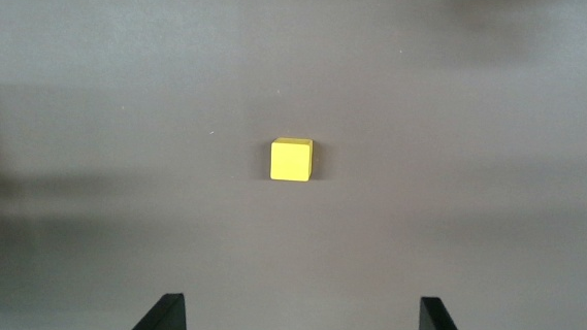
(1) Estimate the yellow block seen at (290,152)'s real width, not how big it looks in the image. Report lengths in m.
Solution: Approximately 0.052 m.
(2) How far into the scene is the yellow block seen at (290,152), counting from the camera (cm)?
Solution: Approximately 51.7 cm.
